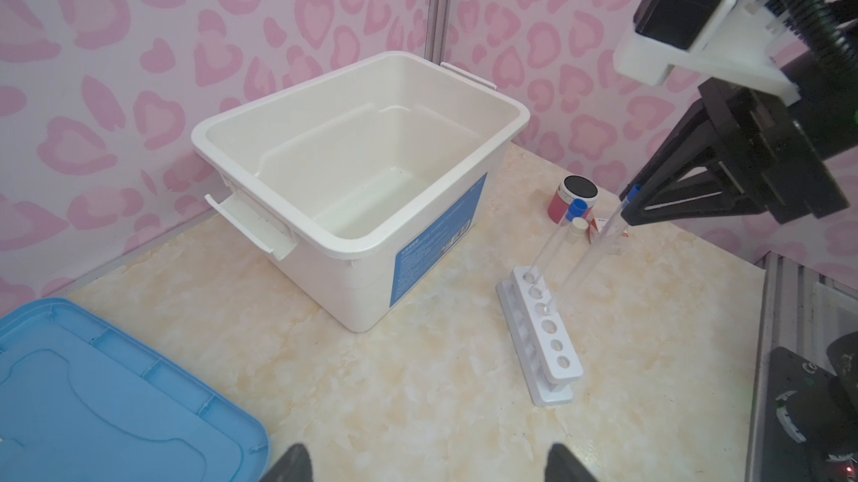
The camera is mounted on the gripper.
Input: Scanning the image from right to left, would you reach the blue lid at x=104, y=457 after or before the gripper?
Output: after
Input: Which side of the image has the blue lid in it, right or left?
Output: left
